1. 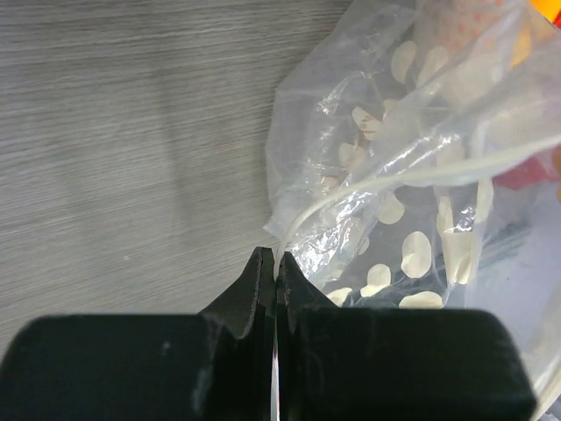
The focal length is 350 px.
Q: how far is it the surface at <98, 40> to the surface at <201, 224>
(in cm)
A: 15
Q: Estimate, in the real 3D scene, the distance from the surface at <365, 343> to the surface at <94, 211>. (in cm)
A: 24
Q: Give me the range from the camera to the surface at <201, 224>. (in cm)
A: 28
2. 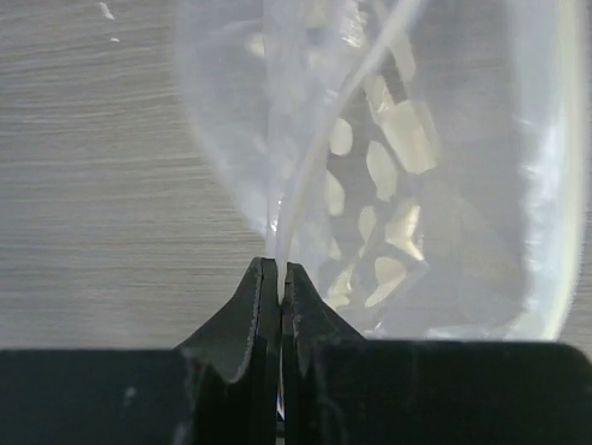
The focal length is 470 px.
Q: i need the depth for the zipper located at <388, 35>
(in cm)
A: 27
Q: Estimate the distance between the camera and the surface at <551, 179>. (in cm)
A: 29
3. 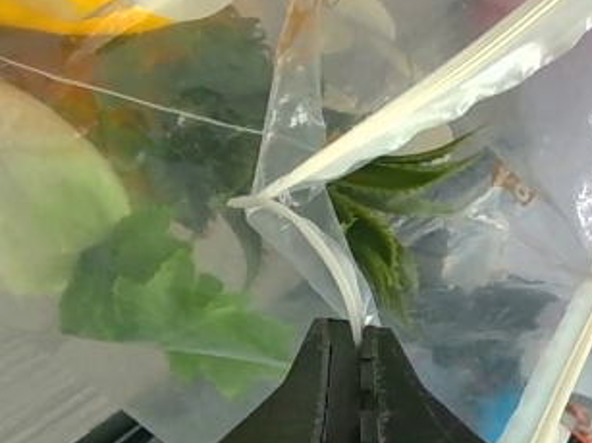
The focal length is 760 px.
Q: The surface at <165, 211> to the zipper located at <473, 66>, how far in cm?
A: 7
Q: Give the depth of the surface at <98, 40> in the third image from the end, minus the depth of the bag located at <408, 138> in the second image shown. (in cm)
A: -11
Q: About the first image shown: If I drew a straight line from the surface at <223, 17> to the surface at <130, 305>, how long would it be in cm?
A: 24
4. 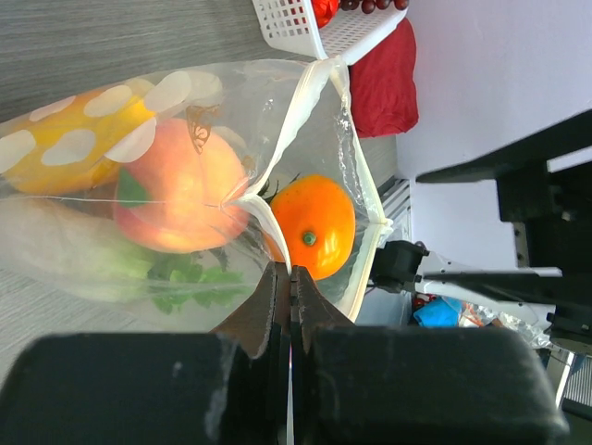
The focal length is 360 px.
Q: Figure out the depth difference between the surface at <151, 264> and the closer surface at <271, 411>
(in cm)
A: 12
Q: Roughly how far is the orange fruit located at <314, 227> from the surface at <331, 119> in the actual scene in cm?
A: 7
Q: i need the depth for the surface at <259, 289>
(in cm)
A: 11
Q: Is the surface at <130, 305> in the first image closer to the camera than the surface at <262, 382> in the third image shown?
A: no
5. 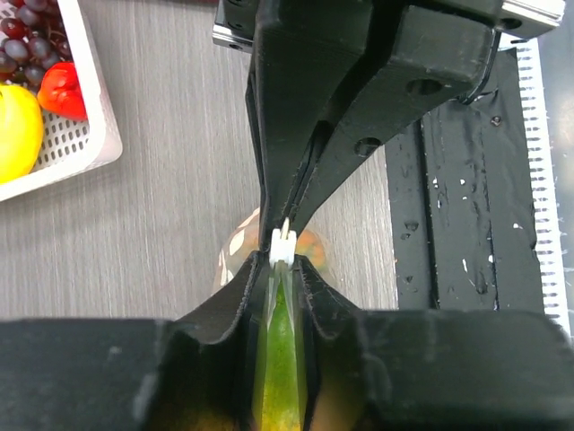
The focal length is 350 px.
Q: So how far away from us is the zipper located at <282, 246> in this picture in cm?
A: 15
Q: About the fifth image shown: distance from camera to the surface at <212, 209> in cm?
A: 41
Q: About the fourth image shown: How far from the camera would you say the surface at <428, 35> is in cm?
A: 74
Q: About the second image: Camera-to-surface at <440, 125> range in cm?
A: 29
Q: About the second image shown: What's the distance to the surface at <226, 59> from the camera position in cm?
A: 29
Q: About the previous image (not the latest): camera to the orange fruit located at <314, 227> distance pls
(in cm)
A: 20
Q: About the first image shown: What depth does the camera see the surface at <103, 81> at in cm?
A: 19
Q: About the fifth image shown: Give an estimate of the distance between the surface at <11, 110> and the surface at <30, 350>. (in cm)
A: 45
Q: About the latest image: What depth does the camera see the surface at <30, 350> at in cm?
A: 3
